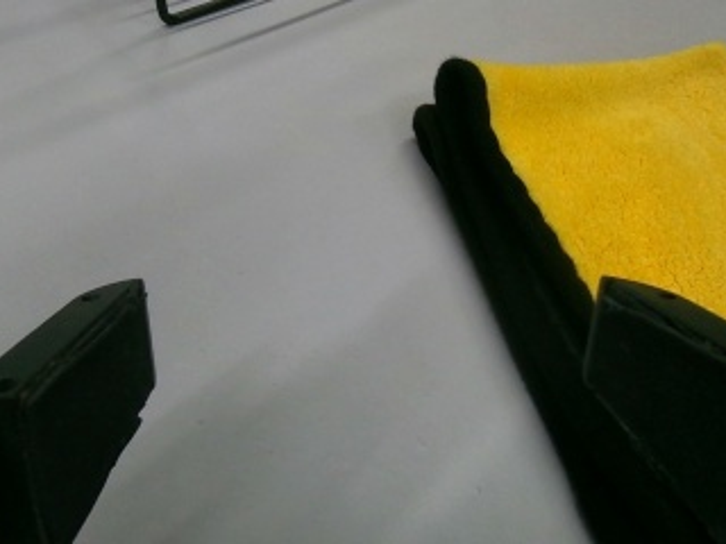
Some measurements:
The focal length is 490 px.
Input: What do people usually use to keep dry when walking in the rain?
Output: An umbrella
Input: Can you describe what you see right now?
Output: I see a folded yellow cloth with a black edge on a pale grey surface, with my two dark gripper fingers in front and part of a thin black object at the top.
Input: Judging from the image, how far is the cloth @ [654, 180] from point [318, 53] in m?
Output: ~0.144 meters
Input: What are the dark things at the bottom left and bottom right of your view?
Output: My gripper fingers
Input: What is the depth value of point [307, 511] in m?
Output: ~0.116 meters
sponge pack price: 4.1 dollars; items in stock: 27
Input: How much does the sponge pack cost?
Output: 4.1 dollars
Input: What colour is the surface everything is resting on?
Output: The surface is light grey.
